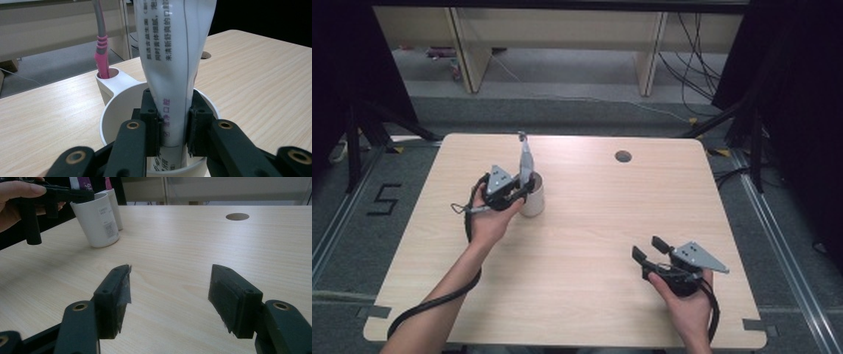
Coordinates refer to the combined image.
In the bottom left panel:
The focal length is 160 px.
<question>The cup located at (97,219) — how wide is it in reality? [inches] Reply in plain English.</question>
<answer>It's about 2.7in across.</answer>
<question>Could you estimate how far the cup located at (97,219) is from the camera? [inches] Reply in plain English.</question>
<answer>I'd estimate 12.3in.</answer>
